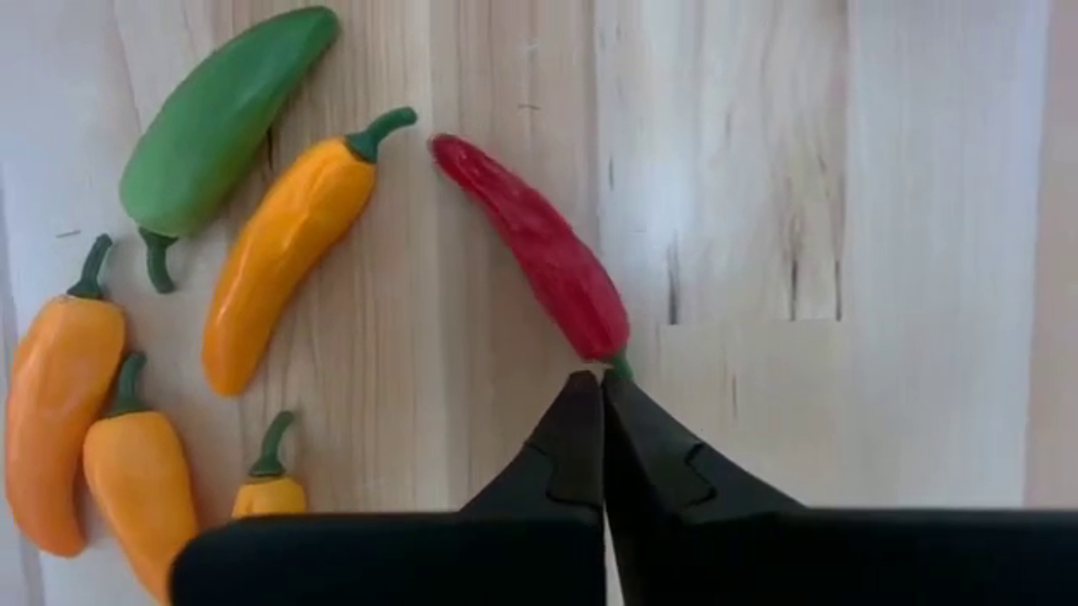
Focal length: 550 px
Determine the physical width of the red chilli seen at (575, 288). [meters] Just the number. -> 0.012
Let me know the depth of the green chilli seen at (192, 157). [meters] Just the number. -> 0.100
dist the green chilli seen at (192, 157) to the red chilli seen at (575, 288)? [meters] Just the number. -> 0.075
